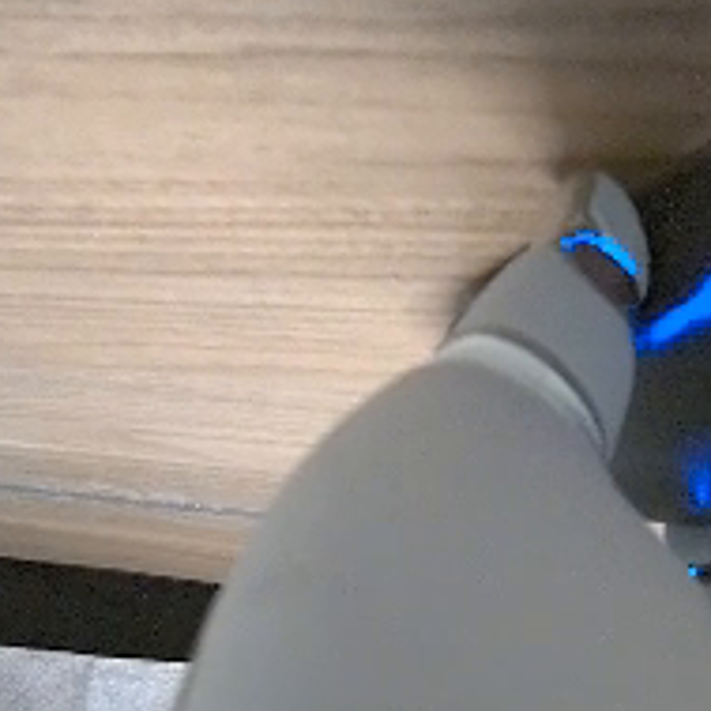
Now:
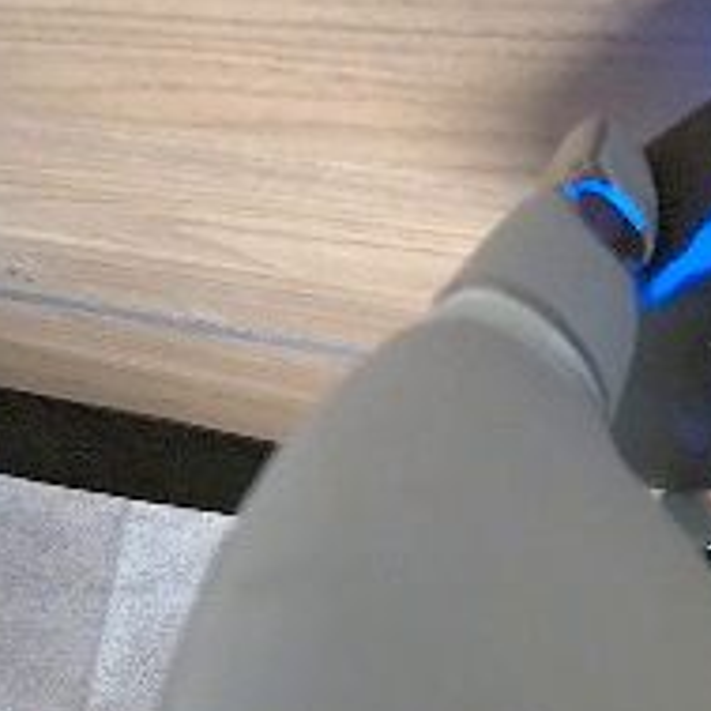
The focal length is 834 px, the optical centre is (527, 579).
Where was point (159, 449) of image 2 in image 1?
[124, 602]
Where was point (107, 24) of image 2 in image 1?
[68, 303]
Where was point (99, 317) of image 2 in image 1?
[61, 499]
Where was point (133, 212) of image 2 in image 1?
[94, 426]
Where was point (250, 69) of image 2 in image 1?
[200, 332]
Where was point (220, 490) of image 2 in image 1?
[183, 639]
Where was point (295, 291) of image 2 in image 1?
[250, 477]
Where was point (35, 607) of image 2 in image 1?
out of view
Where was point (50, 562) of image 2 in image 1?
out of view
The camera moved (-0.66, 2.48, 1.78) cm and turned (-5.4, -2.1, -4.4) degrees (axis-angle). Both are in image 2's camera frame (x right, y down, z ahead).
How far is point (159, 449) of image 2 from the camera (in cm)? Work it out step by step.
Match in image 1: (124, 602)
Lens distortion: small, but non-square pixels can throw off triangulation
Estimated depth ≈ 67.1 cm
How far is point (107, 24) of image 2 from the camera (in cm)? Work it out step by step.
Match in image 1: (68, 303)
Lens distortion: small, but non-square pixels can throw off triangulation
Estimated depth ≈ 19.5 cm
